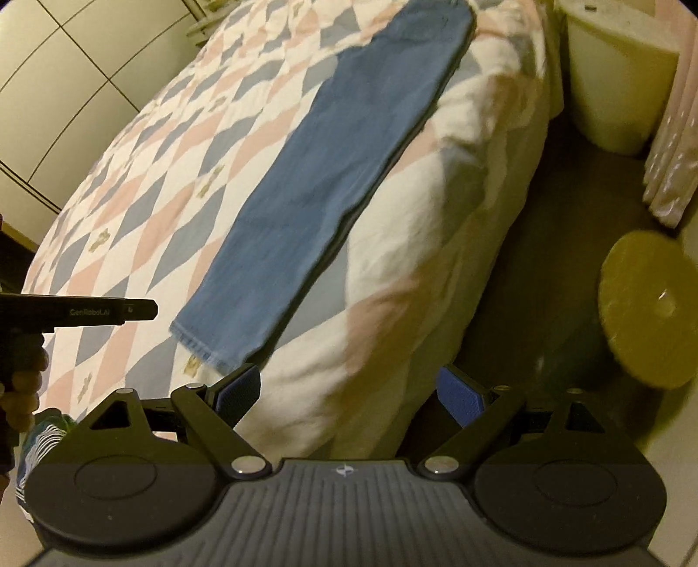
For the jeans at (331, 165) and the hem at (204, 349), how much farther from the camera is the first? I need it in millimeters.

~63 millimeters

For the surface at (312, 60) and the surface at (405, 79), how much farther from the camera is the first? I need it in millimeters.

~169 millimeters

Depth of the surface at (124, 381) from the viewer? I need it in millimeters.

~420 millimeters

